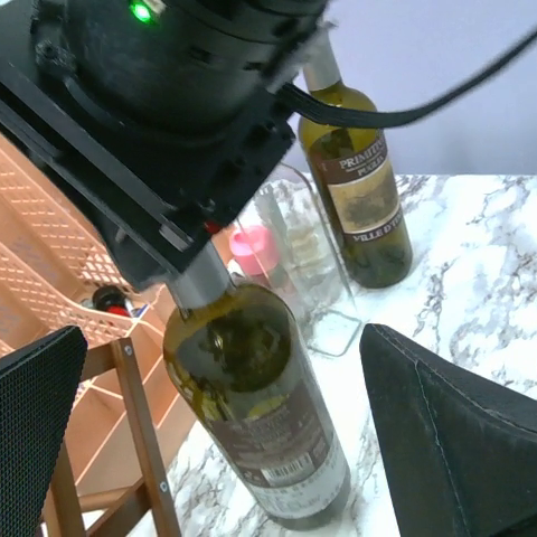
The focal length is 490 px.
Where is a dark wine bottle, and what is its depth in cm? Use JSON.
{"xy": [232, 349], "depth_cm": 23.1}
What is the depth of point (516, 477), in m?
0.068
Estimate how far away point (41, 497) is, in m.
0.117
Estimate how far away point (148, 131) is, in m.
0.135
